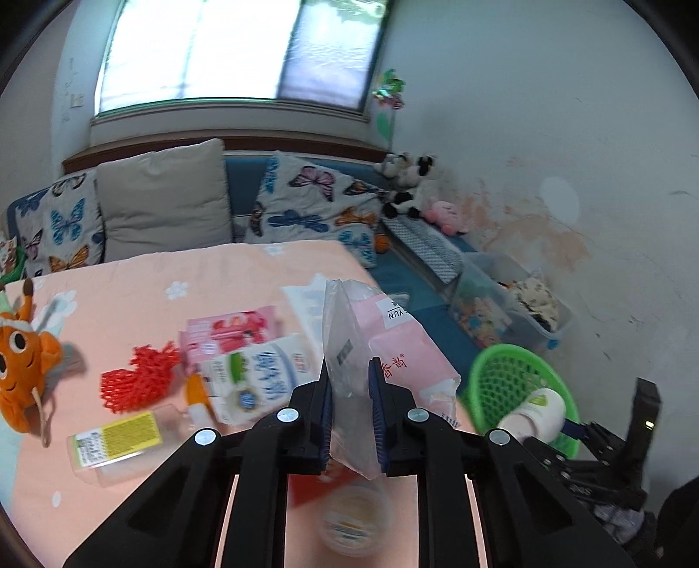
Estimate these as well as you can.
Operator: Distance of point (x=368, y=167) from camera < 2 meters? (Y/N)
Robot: Y
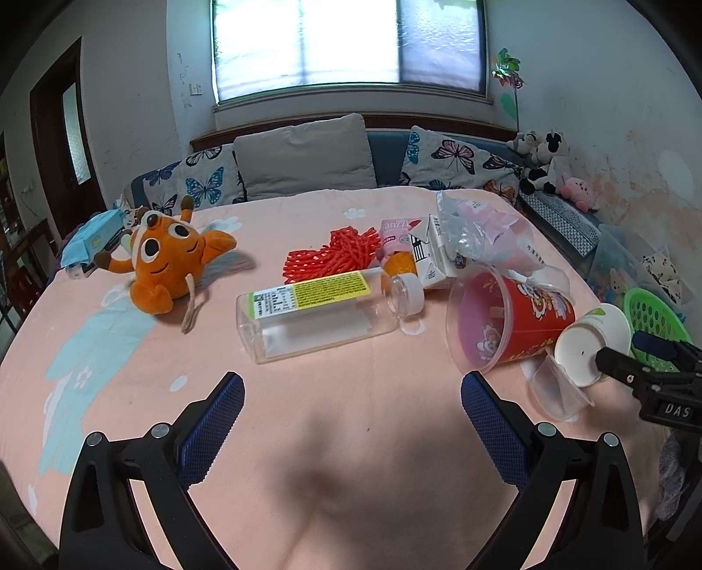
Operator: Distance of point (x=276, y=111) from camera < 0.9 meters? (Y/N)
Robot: N
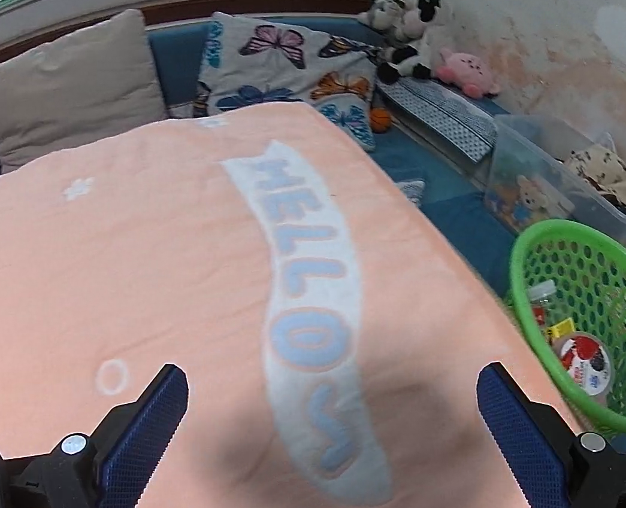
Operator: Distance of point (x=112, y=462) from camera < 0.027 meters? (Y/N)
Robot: N
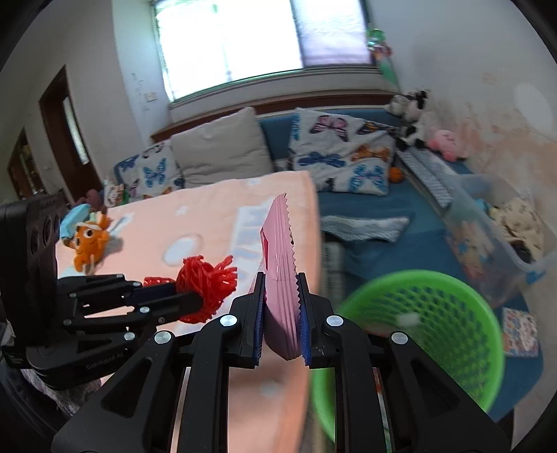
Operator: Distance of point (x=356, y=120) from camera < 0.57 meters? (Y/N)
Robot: N
